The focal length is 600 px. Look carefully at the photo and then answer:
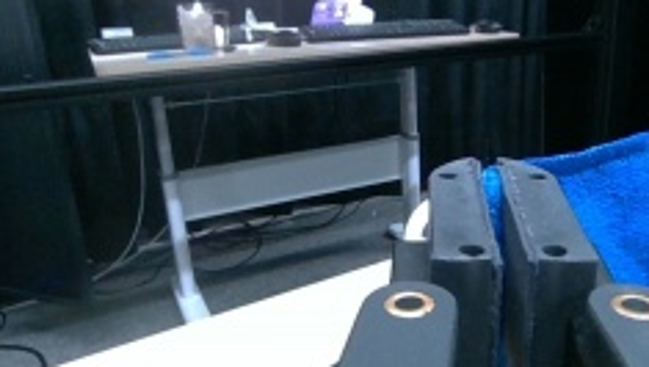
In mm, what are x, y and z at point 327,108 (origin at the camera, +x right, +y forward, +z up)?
(17, 2219, 272)

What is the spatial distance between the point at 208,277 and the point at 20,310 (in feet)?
1.655

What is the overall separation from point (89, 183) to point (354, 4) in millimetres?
984

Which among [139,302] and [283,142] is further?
[283,142]

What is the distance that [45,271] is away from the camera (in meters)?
1.631

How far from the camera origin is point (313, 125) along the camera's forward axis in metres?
2.220

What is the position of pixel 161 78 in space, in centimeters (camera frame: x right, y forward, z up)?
(-27.8, 110.8, 18.4)

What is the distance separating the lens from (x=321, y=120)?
2.225 m

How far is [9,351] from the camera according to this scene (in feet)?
5.465

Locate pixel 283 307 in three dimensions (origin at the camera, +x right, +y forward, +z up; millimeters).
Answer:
(-35, 557, -112)

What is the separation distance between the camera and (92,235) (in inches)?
79.51

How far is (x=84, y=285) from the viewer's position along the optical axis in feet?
5.241

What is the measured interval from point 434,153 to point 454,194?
245.7 centimetres

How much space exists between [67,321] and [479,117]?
66.71 inches

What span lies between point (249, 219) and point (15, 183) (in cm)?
85.1

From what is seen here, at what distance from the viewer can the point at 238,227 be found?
7.359ft

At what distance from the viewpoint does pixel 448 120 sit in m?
2.491

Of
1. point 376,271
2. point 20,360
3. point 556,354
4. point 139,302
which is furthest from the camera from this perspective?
point 139,302

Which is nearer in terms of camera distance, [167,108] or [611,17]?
[611,17]

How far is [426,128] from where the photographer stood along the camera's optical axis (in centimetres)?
246.9

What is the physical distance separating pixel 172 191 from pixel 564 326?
65.27 inches

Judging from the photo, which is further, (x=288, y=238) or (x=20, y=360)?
(x=288, y=238)

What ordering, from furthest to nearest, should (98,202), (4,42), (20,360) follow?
(98,202) > (20,360) > (4,42)
